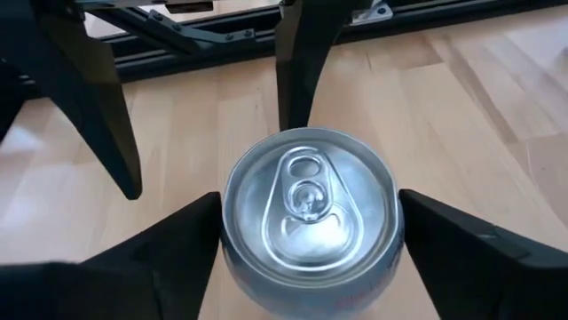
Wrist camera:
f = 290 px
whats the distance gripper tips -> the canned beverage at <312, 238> It measures 0.024 metres.
